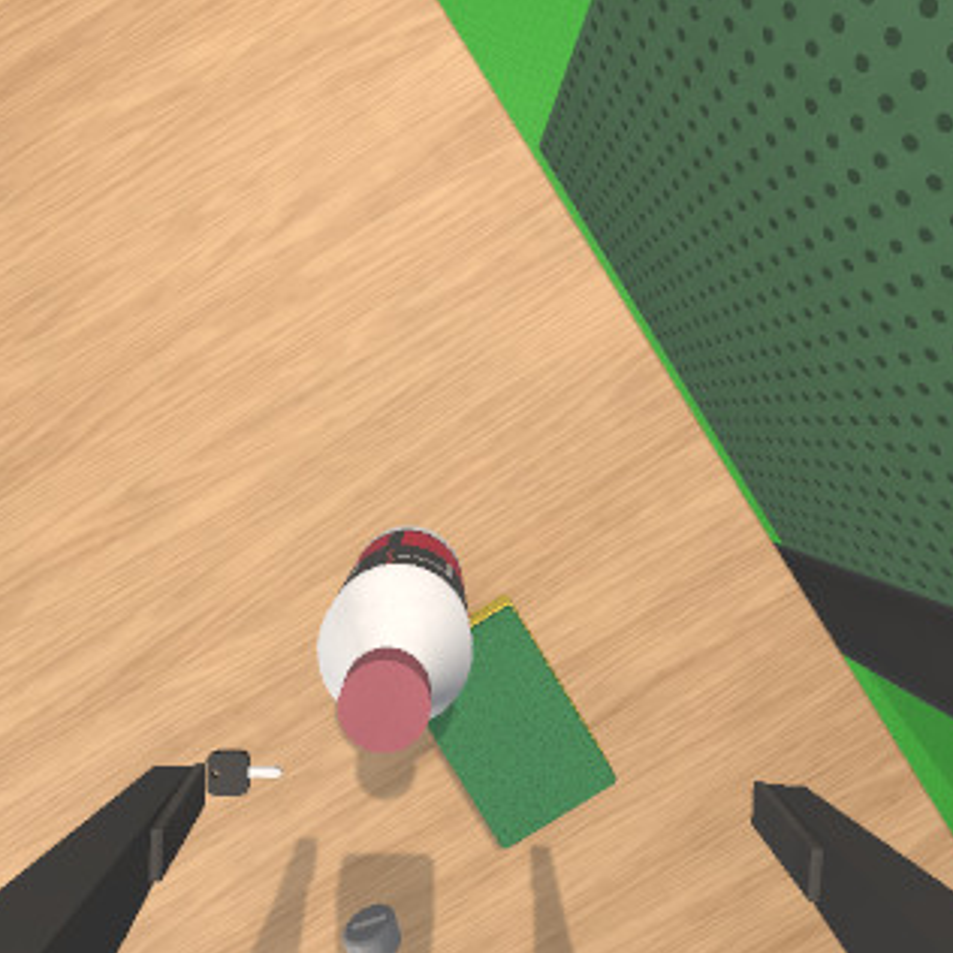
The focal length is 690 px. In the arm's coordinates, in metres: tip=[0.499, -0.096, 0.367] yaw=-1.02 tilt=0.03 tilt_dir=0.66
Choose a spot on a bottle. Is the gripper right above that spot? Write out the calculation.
Bottle: at (396, 625)
Going straight down, the gripper lands at: (451, 535)
Offset right in the picture ≈ -0.023 m
Offset up in the picture ≈ -0.008 m
Picture right, in the arm's axes = (cos(yaw), sin(yaw)) = (cos(-1.02), sin(-1.02)) = (0.523, -0.852)
Picture up, in the arm's axes = (-sin(yaw), cos(yaw)) = (0.852, 0.523)
Move = offset right × picture right + offset up × picture up = -0.023 × (0.523, -0.852) + (-0.008) × (0.852, 0.523) = (-0.019, 0.015) m
New position = tip + move = (0.499, -0.096) + (-0.019, 0.015) = (0.480, -0.081) m
Length of the move = √((-0.019)² + 0.015²) = 0.024 m
Lined up (within 0.02 m)? 0.024 ≥ 0.02, so no
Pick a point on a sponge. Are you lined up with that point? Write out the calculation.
Sponge: at (517, 731)
Going straight down, the gripper lands at: (451, 535)
Offset right in the picture ≈ 0.039 m
Offset up in the picture ≈ -0.099 m
Picture right, in the arm's axes = (cos(yaw), sin(yaw)) = (cos(-1.02), sin(-1.02)) = (0.523, -0.852)
Picture up, in the arm's axes = (-sin(yaw), cos(yaw)) = (0.852, 0.523)
Move = offset right × picture right + offset up × picture up = 0.039 × (0.523, -0.852) + (-0.099) × (0.852, 0.523) = (-0.064, -0.085) m
New position = tip + move = (0.499, -0.096) + (-0.064, -0.085) = (0.435, -0.181) m
Length of the move = √((-0.064)² + (-0.085)²) = 0.106 m
Lined up (within 0.02 m)? 0.106 ≥ 0.02, so no
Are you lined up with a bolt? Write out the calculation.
Bolt: at (375, 951)
Going straight down, the gripper lands at: (451, 535)
Offset right in the picture ≈ -0.033 m
Offset up in the picture ≈ -0.222 m
Picture right, in the arm's axes = (cos(yaw), sin(yaw)) = (cos(-1.02), sin(-1.02)) = (0.523, -0.852)
Picture up, in the arm's axes = (-sin(yaw), cos(yaw)) = (0.852, 0.523)
Move = offset right × picture right + offset up × picture up = -0.033 × (0.523, -0.852) + (-0.222) × (0.852, 0.523) = (-0.206, -0.088) m
New position = tip + move = (0.499, -0.096) + (-0.206, -0.088) = (0.293, -0.184) m
Length of the move = √((-0.206)² + (-0.088)²) = 0.224 m
Lined up (within 0.02 m)? 0.224 ≥ 0.02, so no
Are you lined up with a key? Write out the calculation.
Key: at (233, 773)
Going straight down, the gripper lands at: (451, 535)
Offset right in the picture ≈ -0.120 m
Offset up in the picture ≈ -0.141 m
Picture right, in the arm's axes = (cos(yaw), sin(yaw)) = (cos(-1.02), sin(-1.02)) = (0.523, -0.852)
Picture up, in the arm's axes = (-sin(yaw), cos(yaw)) = (0.852, 0.523)
Move = offset right × picture right + offset up × picture up = -0.120 × (0.523, -0.852) + (-0.141) × (0.852, 0.523) = (-0.183, 0.028) m
New position = tip + move = (0.499, -0.096) + (-0.183, 0.028) = (0.316, -0.068) m
Length of the move = √((-0.183)² + 0.028²) = 0.185 m
Lined up (within 0.02 m)? 0.185 ≥ 0.02, so no
